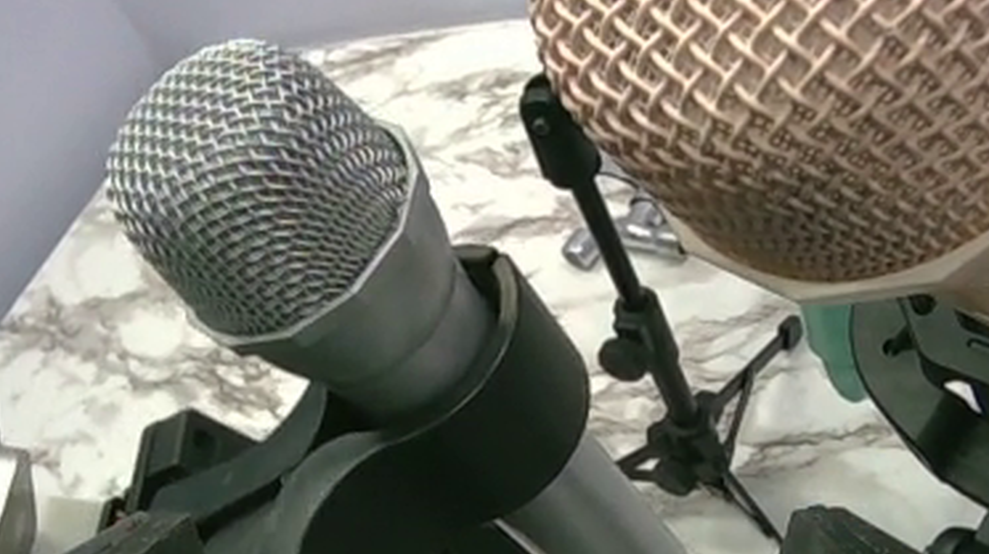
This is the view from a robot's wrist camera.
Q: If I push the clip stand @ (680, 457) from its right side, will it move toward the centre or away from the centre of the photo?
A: Toward the centre
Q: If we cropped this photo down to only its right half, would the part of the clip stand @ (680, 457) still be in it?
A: Yes
